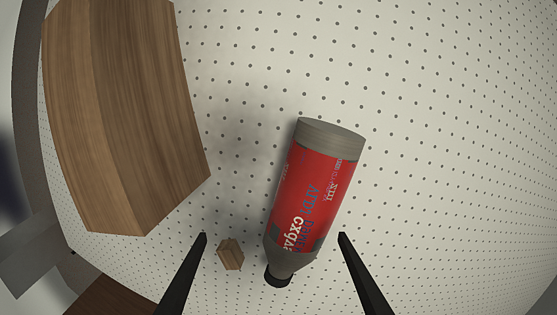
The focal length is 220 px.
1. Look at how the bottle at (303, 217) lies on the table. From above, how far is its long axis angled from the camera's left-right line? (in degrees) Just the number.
75
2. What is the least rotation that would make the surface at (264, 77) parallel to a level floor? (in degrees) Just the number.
0
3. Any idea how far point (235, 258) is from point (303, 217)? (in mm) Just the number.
118
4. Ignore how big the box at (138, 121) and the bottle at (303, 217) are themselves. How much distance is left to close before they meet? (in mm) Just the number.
70
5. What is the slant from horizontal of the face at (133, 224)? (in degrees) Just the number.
1
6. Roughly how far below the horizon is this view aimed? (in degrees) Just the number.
71
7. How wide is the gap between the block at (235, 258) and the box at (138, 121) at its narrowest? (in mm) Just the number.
82
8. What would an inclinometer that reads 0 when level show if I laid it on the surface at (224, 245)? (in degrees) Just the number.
90
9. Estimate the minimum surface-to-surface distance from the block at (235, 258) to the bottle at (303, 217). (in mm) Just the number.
30
